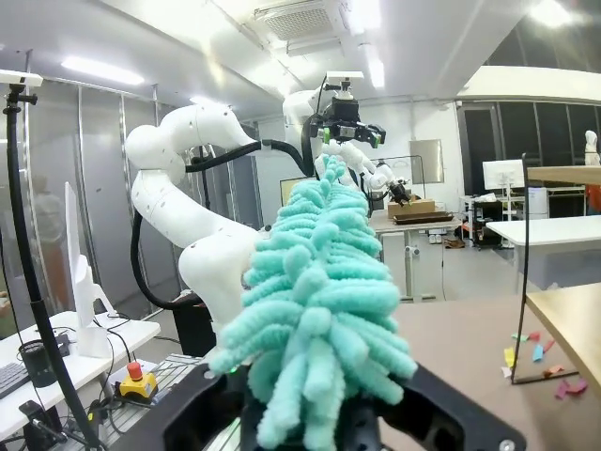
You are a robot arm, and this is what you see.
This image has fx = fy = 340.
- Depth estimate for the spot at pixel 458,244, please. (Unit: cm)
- 504.7 centimetres
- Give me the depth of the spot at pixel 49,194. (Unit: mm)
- 2744 millimetres
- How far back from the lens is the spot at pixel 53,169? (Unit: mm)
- 2783 millimetres
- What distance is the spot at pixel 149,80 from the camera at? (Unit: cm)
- 361.0 centimetres
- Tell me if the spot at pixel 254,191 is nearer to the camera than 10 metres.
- Yes
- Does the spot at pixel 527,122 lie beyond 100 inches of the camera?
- Yes
